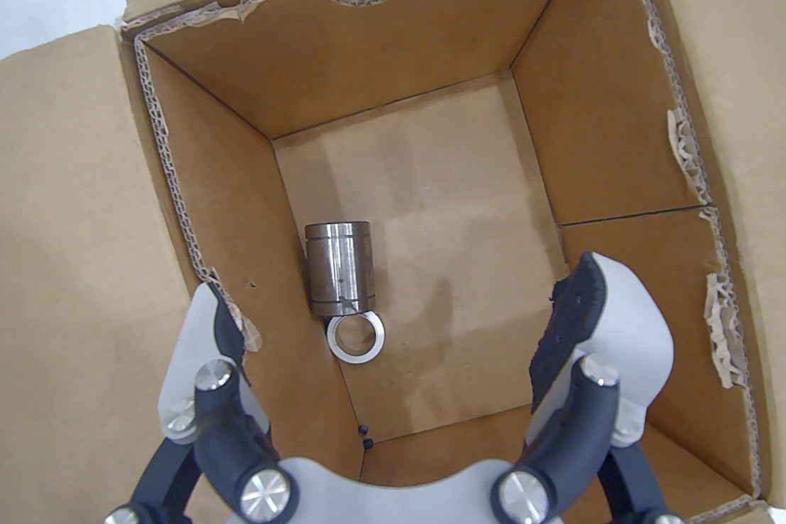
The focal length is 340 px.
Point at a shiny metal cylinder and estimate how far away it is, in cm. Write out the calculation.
Location: (339, 251)
Opposite edges: (337, 222), (343, 315)
Span in the image = sqrt((343 - 337)^2 + (315 - 222)^2) = 93 px
Actual span ≈ 6.8 cm
Depth = focal length * actual span / span in the image = 340 * 6.8 / 93 = 24.9 cm
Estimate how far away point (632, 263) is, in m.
0.210
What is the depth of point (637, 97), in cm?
16.3
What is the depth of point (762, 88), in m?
0.135
